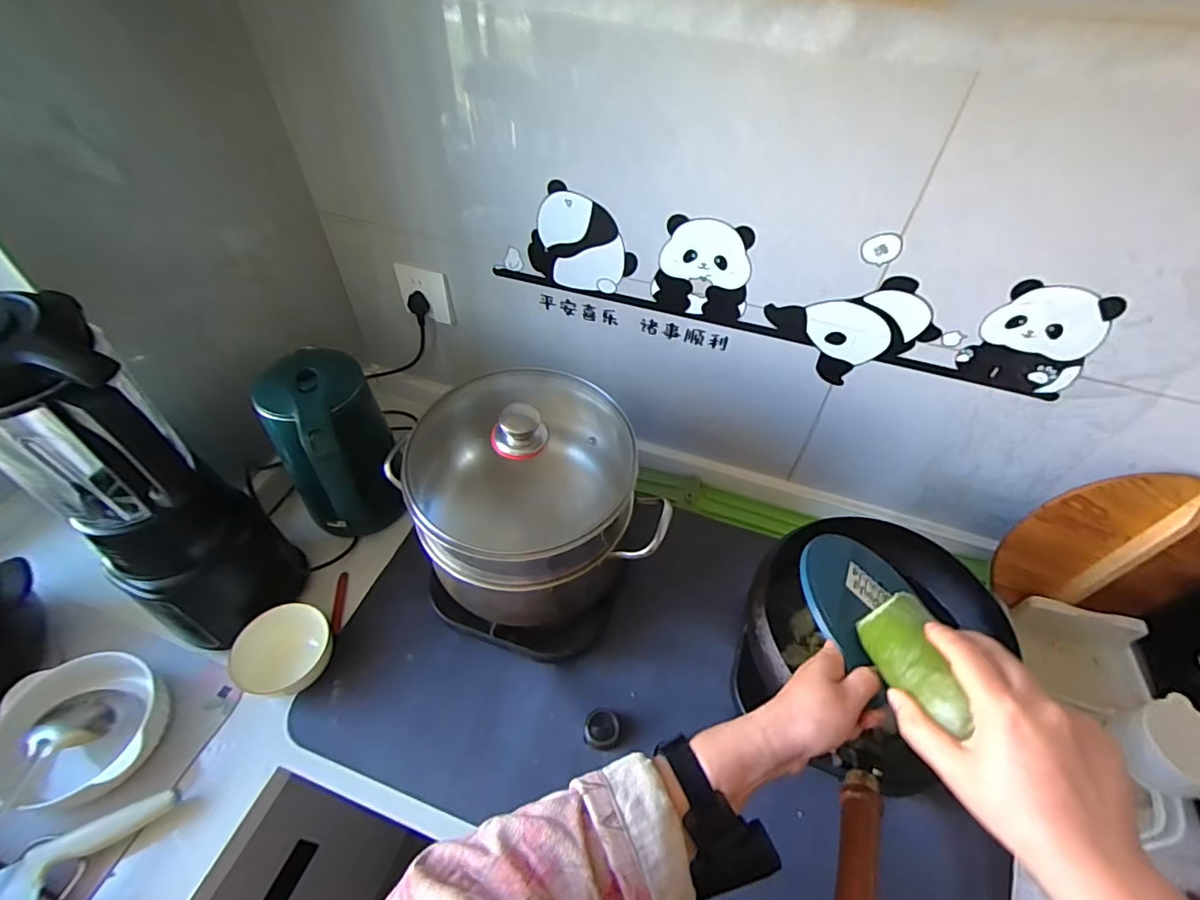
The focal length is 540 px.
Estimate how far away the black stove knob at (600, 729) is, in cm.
63.5
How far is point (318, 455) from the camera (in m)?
0.680
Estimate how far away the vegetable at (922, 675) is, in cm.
41.8
